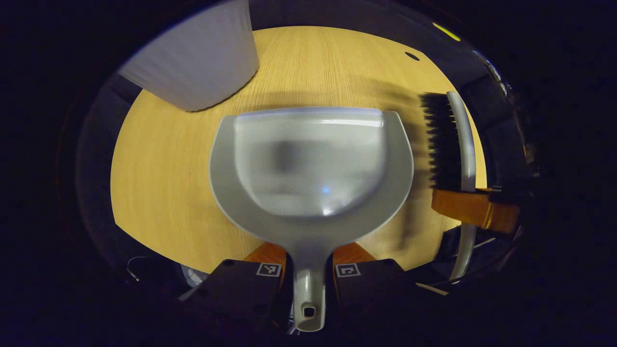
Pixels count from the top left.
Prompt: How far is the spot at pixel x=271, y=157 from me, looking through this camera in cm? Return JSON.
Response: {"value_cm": 15}

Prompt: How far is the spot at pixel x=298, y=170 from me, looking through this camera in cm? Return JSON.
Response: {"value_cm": 15}

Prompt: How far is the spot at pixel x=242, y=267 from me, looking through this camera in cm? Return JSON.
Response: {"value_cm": 7}

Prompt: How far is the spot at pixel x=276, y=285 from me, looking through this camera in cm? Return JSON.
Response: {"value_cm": 6}

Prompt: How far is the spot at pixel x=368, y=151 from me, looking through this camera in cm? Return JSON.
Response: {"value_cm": 14}

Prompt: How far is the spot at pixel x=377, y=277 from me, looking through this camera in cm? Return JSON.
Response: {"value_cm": 6}

